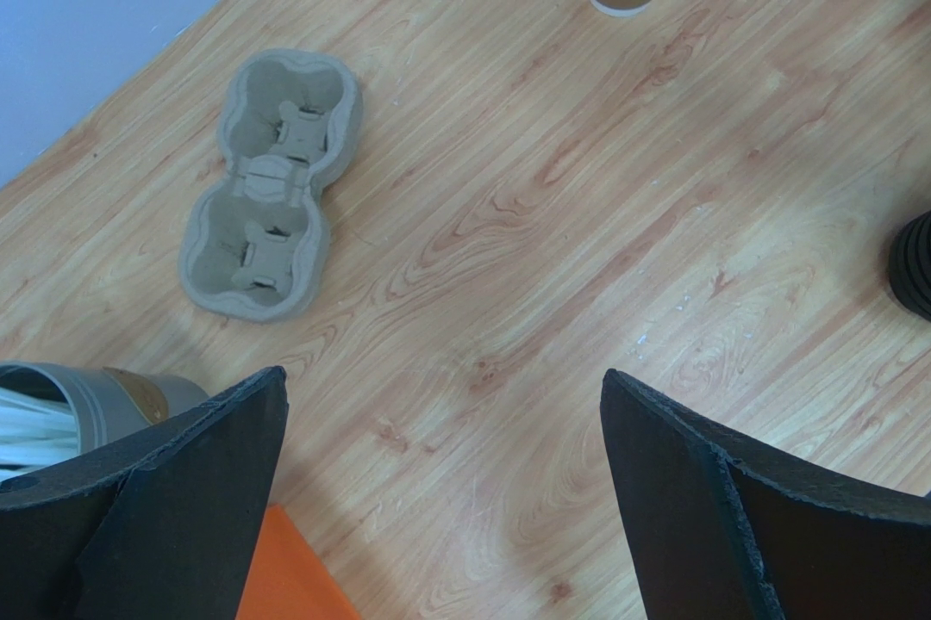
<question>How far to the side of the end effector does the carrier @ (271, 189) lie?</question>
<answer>left by 0.133 meters</answer>
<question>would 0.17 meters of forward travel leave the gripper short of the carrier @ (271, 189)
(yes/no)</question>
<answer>yes</answer>
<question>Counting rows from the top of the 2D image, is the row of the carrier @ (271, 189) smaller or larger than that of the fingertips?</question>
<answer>smaller</answer>
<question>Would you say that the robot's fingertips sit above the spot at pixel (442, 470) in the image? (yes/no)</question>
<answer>yes</answer>
